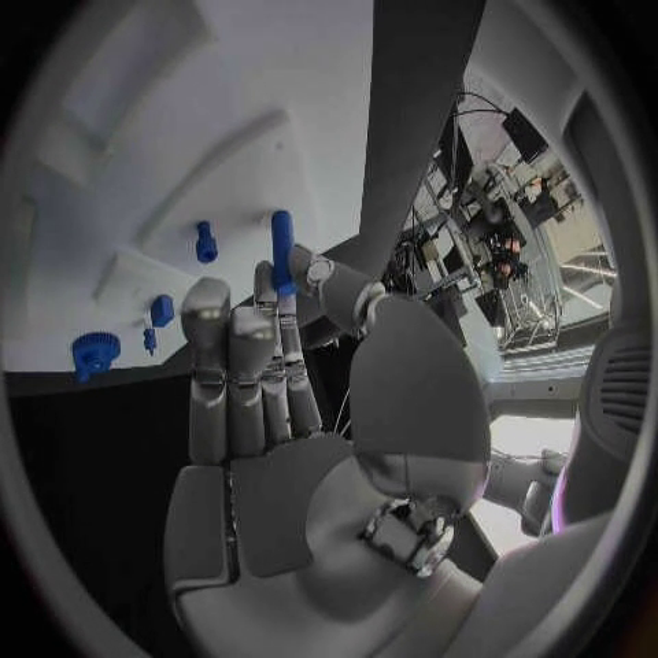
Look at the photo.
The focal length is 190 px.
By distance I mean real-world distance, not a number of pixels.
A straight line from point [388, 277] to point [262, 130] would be 1.189 m long.
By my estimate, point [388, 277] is 1.150 m from the camera.
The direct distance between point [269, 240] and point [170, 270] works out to 0.088 m.
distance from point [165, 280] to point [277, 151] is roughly 0.123 m
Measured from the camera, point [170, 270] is 0.114 m away.
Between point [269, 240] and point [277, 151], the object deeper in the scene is point [269, 240].
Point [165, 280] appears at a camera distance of 0.118 m.
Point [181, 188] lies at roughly 0.070 m from the camera.
